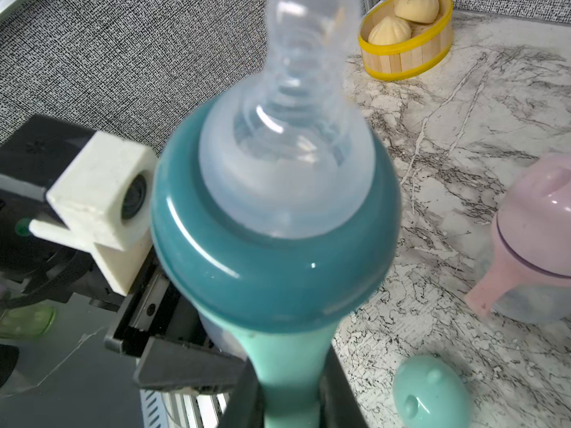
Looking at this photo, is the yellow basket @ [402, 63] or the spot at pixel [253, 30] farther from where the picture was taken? The spot at pixel [253, 30] sits farther back.
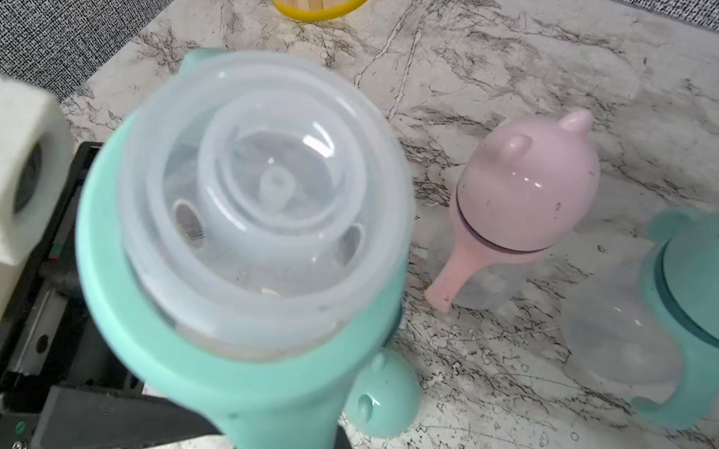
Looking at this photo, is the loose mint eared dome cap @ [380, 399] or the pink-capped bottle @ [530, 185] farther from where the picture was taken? The loose mint eared dome cap sits farther back.
